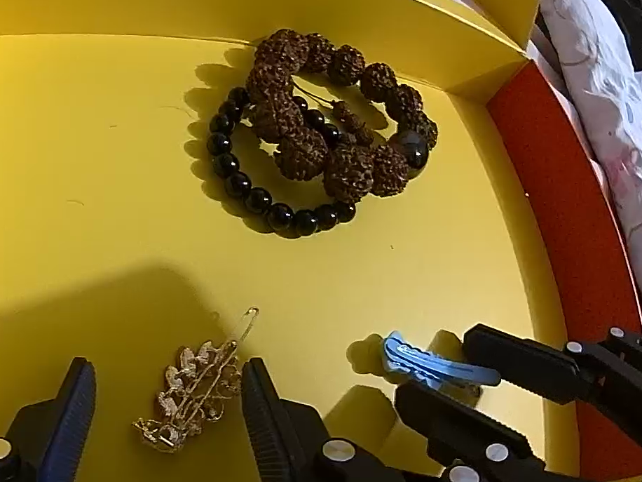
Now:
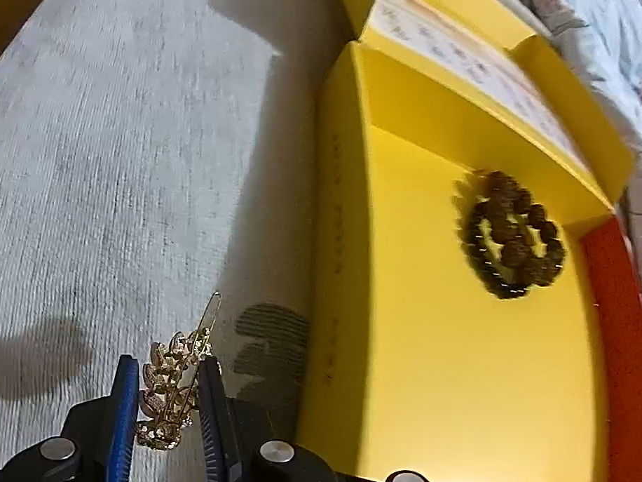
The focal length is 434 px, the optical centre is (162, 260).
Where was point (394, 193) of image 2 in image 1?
[55, 120]
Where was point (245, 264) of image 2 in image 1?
out of view
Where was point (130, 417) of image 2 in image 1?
on the gripper
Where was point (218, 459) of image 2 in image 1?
on the gripper
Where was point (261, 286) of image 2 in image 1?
out of view
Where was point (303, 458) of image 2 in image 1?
on the gripper
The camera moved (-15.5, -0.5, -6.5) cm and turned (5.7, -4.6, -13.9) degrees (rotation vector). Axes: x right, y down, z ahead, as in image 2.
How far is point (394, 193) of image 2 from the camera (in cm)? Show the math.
Match in image 1: (55, 120)
Lens distortion: too large to triangulate
Depth: about 23.2 cm
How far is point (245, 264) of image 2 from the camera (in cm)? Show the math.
Match in image 1: out of view, so can't triangulate
Depth: about 18.7 cm
